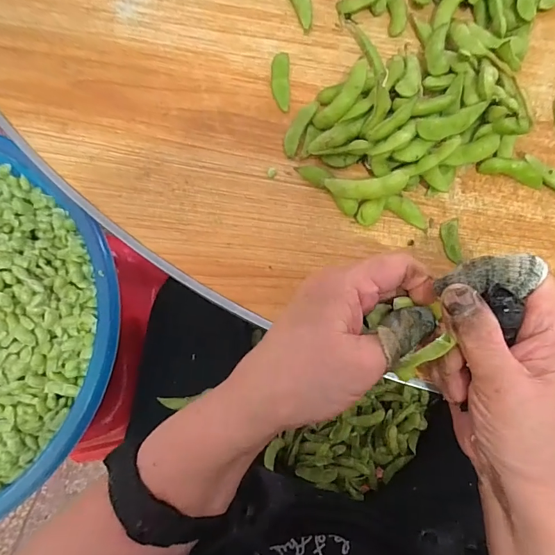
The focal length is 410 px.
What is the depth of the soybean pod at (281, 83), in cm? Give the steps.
Edges: (281, 52), (281, 111)
True span ≈ 4.3 cm
Span in pixels = 111 − 52 = 59 px
Depth = focal length × true span ÷ span in pixels = 410 × 4.3 ÷ 59 = 29.9 cm
